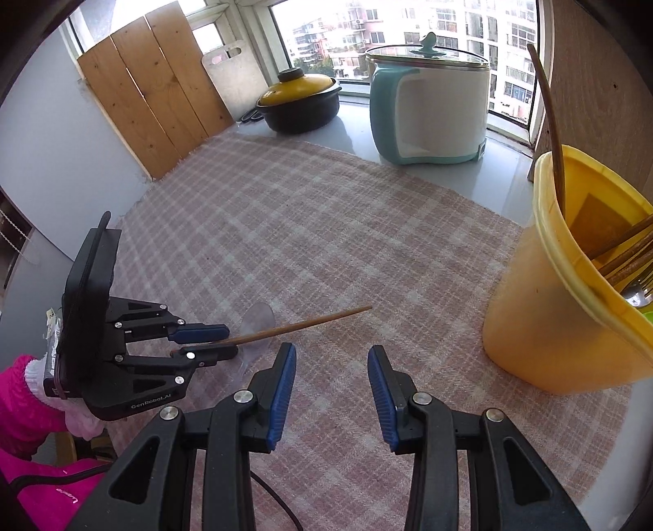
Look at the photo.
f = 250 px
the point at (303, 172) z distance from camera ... 33.8 cm
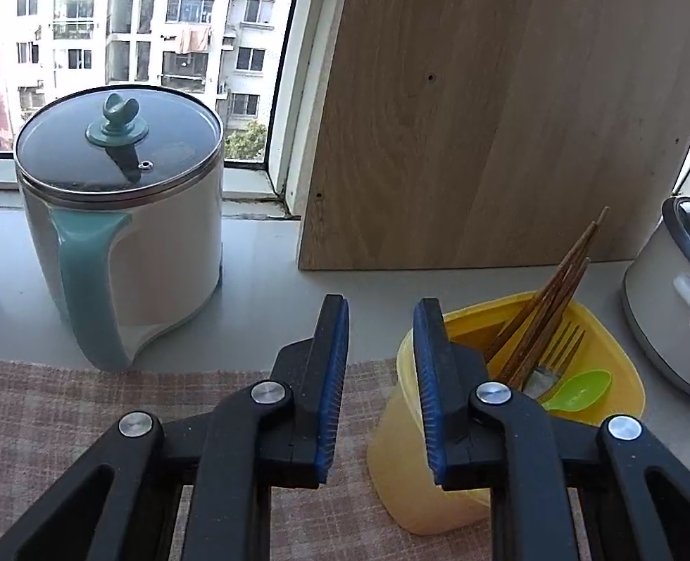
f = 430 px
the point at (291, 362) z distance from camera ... 10.0 cm
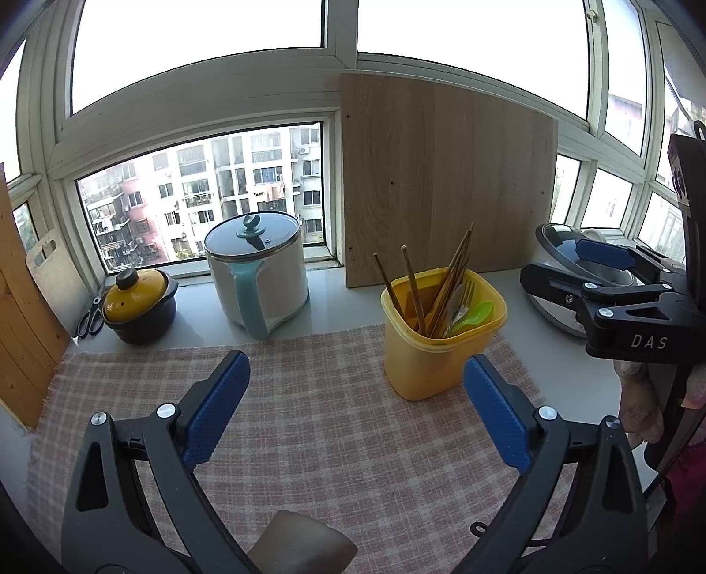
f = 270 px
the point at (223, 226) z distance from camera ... 45.0 cm
